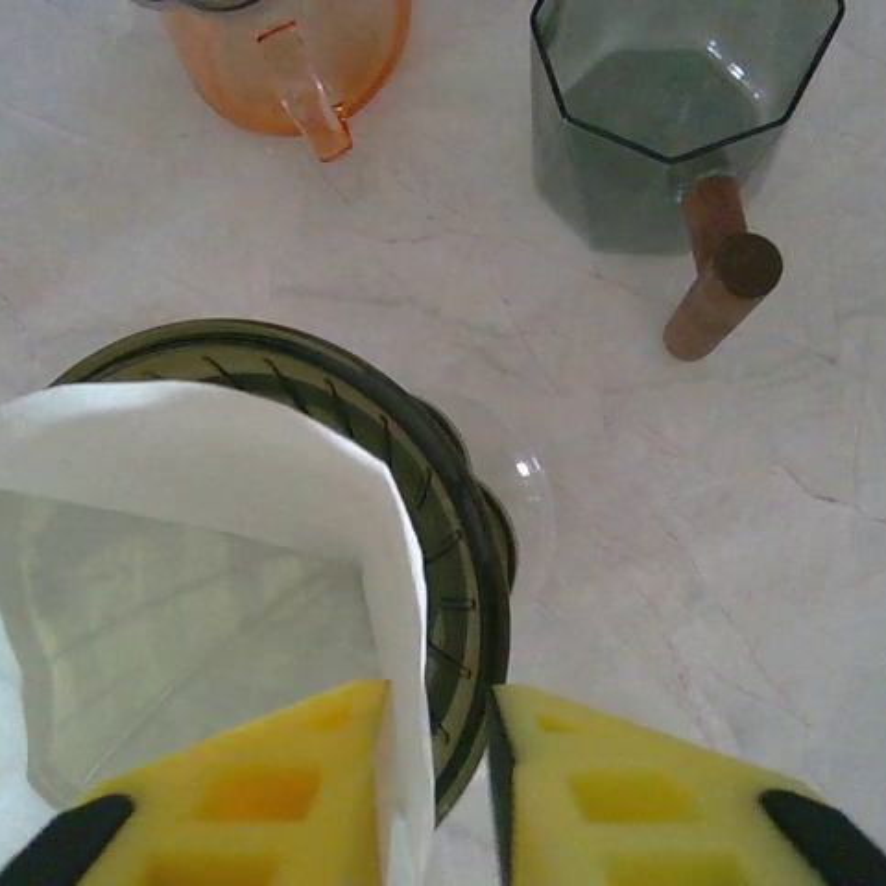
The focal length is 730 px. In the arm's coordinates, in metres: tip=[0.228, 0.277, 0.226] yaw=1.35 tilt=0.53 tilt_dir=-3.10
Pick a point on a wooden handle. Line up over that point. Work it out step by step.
Wooden handle: at (739, 263)
Spot straight below the gripper: (472, 656)
Gap right in the image ≈ 0.067 m
Gap up in the image ≈ 0.090 m
Image right, in the arm's axes = (cos(yaw), sin(yaw)) = (cos(1.35), sin(1.35)) = (0.219, 0.976)
Image up, in the arm's axes = (-sin(yaw), cos(yaw)) = (-0.976, 0.219)
Move = gap right × image right + gap up × image up = 0.067 × (0.219, 0.976) + 0.090 × (-0.976, 0.219) = (-0.073, 0.085) m
Target = tip + move = (0.228, 0.277) + (-0.073, 0.085) = (0.155, 0.362) m
Distance to move = √((-0.073)² + 0.085²) = 0.112 m
Lined up already (within 0.02 m)? 0.112 ≥ 0.02, so no
